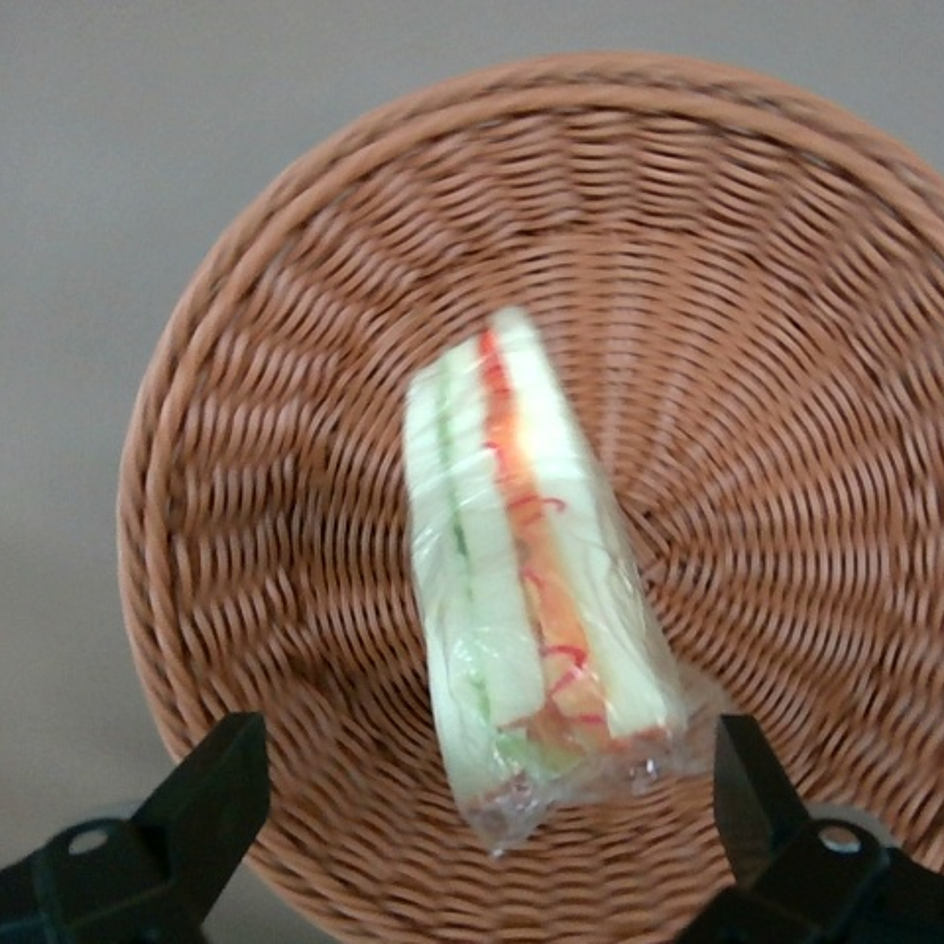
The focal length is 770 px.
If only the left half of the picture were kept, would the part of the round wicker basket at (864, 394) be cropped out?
yes

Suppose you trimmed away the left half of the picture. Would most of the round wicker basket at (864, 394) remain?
yes

